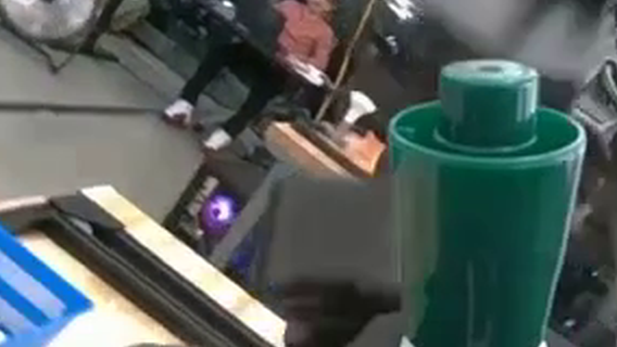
I'd like the distance from the camera to the green-capped marker seen at (481,265).
=> About 6.6 cm.
camera to point (46,239) distance pls
=> About 66.7 cm.
Could you estimate how far point (144,207) is from the camera?
=> About 329.0 cm.
Estimate how far from the lens point (150,90) is.
=> About 489.8 cm.
Tell me how far into the scene point (444,178) sits, measured from the camera.
=> About 6.3 cm.
For this image, determine the depth of point (148,61).
=> About 501.0 cm.
Measure the straight-line distance from point (305,224) to the green-capped marker seen at (481,265).
=> About 12.9 cm.
